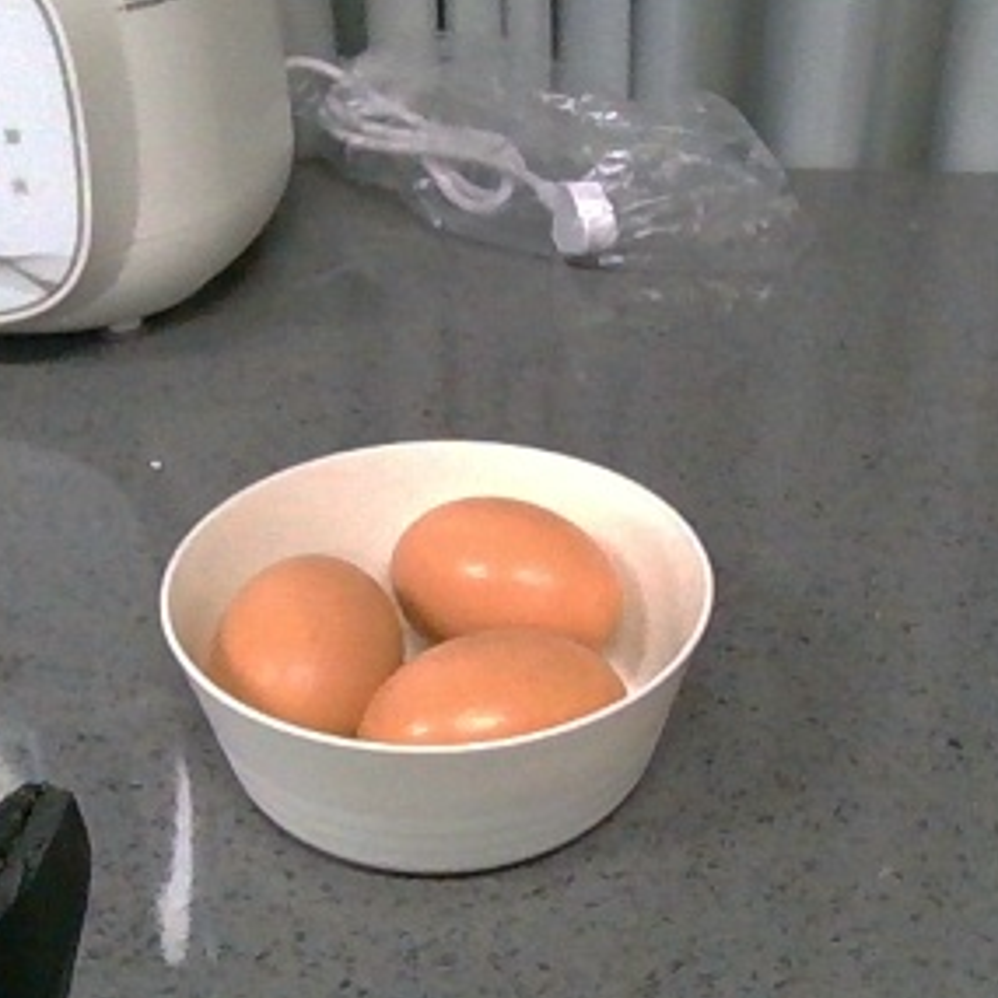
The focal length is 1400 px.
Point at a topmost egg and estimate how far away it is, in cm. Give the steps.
Pixel: (491, 562)
Edges: (390, 565), (617, 575)
Size in the image = √((617 - 390)² + (575 - 565)²) = 227 px
Physical size ≈ 5.5 cm
Distance from the camera = focal length × physical size / size in the image = 1400 × 5.5 / 227 = 33.9 cm
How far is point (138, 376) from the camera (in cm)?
50.7
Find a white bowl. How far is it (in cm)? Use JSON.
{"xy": [383, 807], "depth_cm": 27.1}
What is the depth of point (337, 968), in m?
0.269
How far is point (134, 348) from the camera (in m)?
0.529
